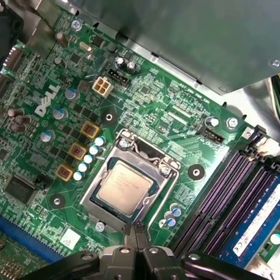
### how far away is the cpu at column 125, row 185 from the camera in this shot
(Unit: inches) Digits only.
6.5

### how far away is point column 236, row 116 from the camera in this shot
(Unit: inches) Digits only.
6.8

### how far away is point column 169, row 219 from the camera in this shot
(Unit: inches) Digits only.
6.5

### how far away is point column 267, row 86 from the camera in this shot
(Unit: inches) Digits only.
6.4

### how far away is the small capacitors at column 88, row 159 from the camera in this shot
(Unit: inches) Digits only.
6.4

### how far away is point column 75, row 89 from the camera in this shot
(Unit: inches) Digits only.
6.6

